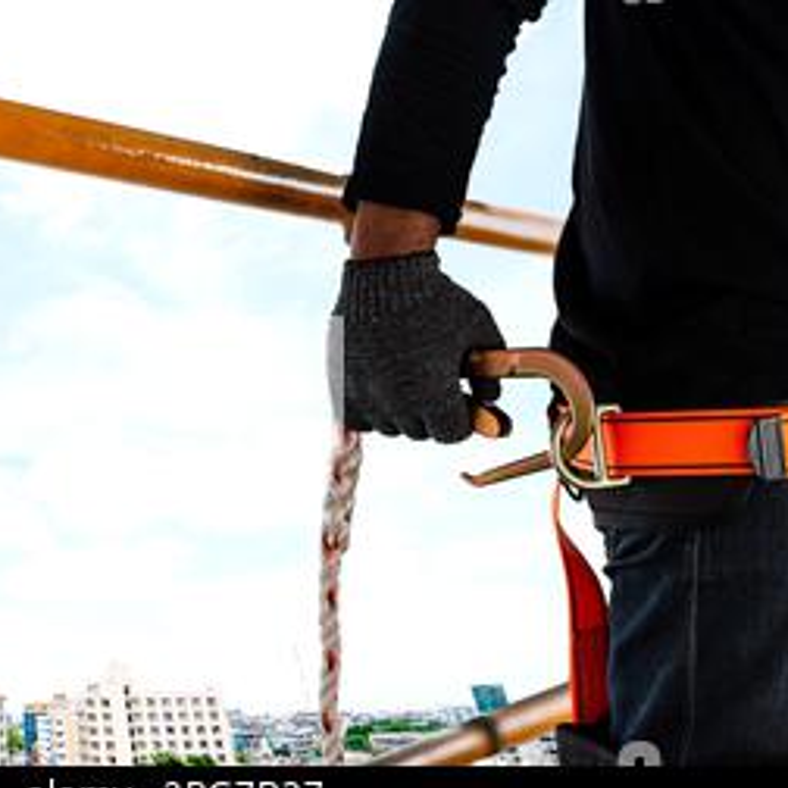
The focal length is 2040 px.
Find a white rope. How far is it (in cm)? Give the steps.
Pixel: (333, 583)
Opposite edges: (326, 764), (342, 429)
Span in pixels = sqrt((342 - 326)**2 + (764 - 429)**2) = 335 px
Physical span ~ 21.2 cm
Distance from the camera = focal length * physical span / span in pixels = 2040 * 21.2 / 335 = 129.1 cm
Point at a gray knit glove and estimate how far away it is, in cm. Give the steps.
Pixel: (408, 348)
Opposite edges: (389, 261), (426, 439)
Span in pixels = sqrt((426 - 389)**2 + (439 - 261)**2) = 182 px
Physical span ~ 10.6 cm
Distance from the camera = focal length * physical span / span in pixels = 2040 * 10.6 / 182 = 118.8 cm
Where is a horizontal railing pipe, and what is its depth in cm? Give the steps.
Pixel: (486, 733)
Opposite edges: (370, 764), (570, 705)
Span in pixels = sqrt((570 - 370)**2 + (764 - 705)**2) = 209 px
Physical span ~ 16.1 cm
Distance from the camera = focal length * physical span / span in pixels = 2040 * 16.1 / 209 = 157.1 cm
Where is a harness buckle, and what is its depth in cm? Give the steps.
Pixel: (595, 454)
Opposite edges: (567, 417), (595, 489)
Span in pixels = sqrt((595 - 567)**2 + (489 - 417)**2) = 77 px
Physical span ~ 4.5 cm
Distance from the camera = focal length * physical span / span in pixels = 2040 * 4.5 / 77 = 119.2 cm
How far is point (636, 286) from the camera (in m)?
1.177
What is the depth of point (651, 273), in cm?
117.1
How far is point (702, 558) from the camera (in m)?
1.145
